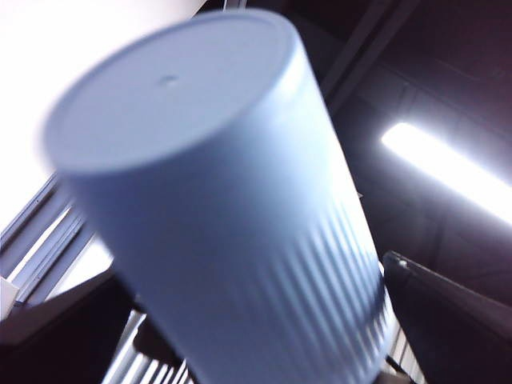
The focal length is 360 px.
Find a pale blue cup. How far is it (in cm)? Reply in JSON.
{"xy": [225, 208], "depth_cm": 7.4}
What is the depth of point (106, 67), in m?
0.090
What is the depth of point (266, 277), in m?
0.084
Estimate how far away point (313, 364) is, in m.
0.100
